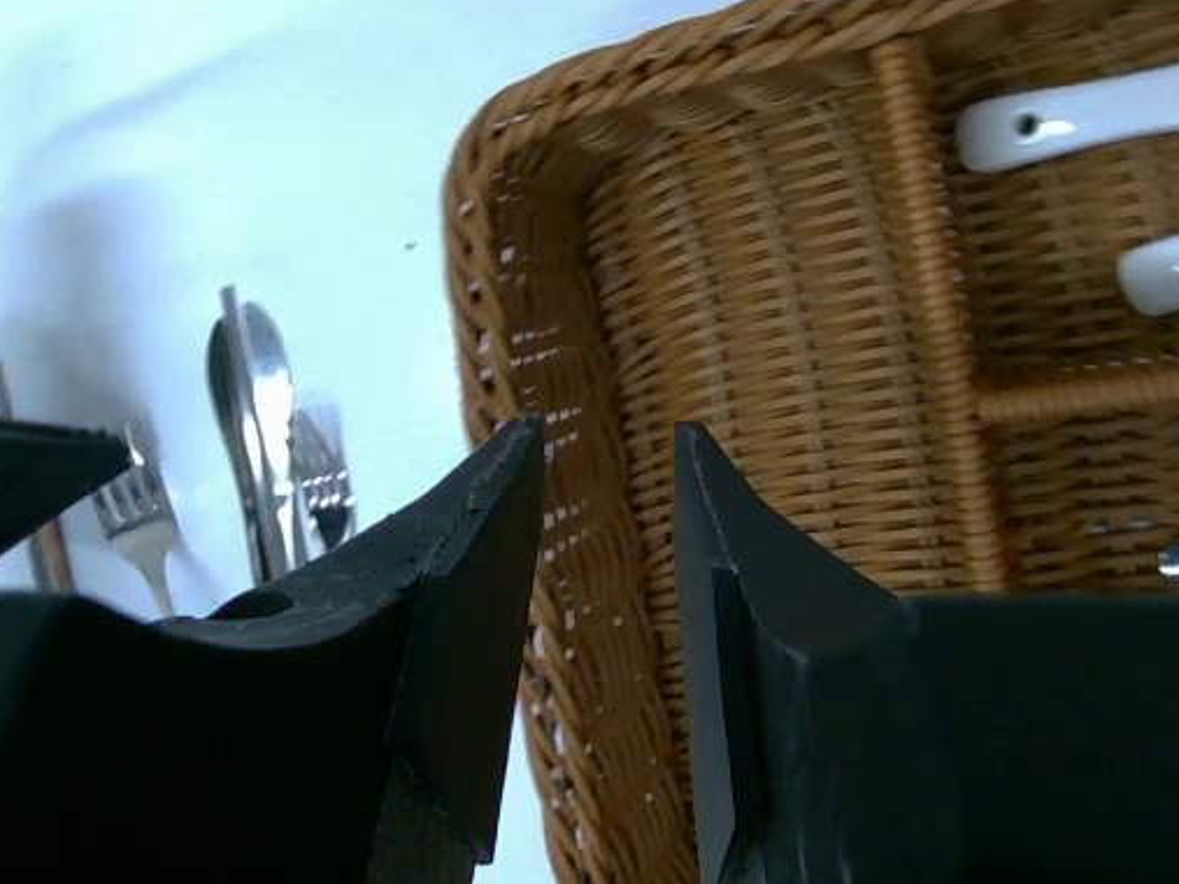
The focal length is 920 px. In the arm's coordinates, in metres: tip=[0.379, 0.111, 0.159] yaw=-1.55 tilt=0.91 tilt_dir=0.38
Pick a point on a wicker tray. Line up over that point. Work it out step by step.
Wicker tray: pixel (719, 222)
Going straight down, the gripper lands at: (810, 369)
Offset right in the picture ≈ -0.027 m
Offset up in the picture ≈ 0.045 m
Picture right, in the arm's axes = (cos(yaw), sin(yaw)) = (cos(-1.55), sin(-1.55)) = (0.021, -1.000)
Picture up, in the arm's axes = (-sin(yaw), cos(yaw)) = (1.000, 0.021)
Move = offset right × picture right + offset up × picture up = -0.027 × (0.021, -1.000) + 0.045 × (1.000, 0.021) = (0.044, 0.028) m
Goal = tip + move = (0.379, 0.111) + (0.044, 0.028) = (0.423, 0.139) m
Distance to move = √(0.044² + 0.028²) = 0.052 m
Lined up to begin with (within 0.02 m)? 0.052 ≥ 0.02, so no
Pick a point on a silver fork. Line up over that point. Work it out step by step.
Silver fork: pixel (136, 512)
Going straight down, the gripper lands at: (810, 369)
Offset right in the picture ≈ -0.299 m
Offset up in the picture ≈ -0.075 m
Picture right, in the arm's axes = (cos(yaw), sin(yaw)) = (cos(-1.55), sin(-1.55)) = (0.021, -1.000)
Picture up, in the arm's axes = (-sin(yaw), cos(yaw)) = (1.000, 0.021)
Move = offset right × picture right + offset up × picture up = -0.299 × (0.021, -1.000) + (-0.075) × (1.000, 0.021) = (-0.081, 0.297) m
Goal = tip + move = (0.379, 0.111) + (-0.081, 0.297) = (0.298, 0.408) m
Distance to move = √((-0.081)² + 0.297²) = 0.308 m
Lined up to begin with (within 0.02 m)? 0.308 ≥ 0.02, so no
